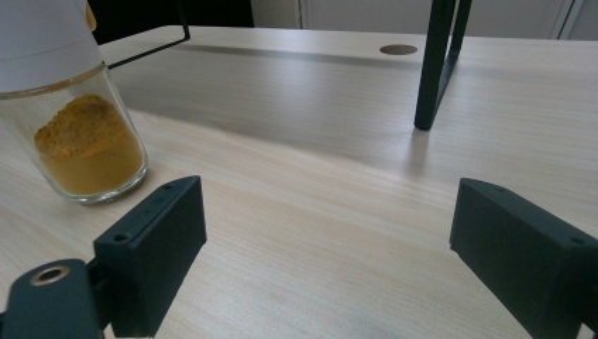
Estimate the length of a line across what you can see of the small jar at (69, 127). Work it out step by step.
True size ≈ 8.6 cm
Edge pixels: (51, 85), (102, 199)
Size in pixels = sqrt((102 - 51)^2 + (199 - 85)^2) = 125 px
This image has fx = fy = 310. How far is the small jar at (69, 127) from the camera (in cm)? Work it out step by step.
Depth = focal length * true size / size in pixels = 310 * 8.6 / 125 = 21.3 cm
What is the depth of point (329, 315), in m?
0.154
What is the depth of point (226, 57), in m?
0.547
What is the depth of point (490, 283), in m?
0.085
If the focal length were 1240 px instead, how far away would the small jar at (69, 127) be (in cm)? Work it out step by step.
Depth = focal length * true size / size in pixels = 1240 * 8.6 / 125 = 85.3 cm
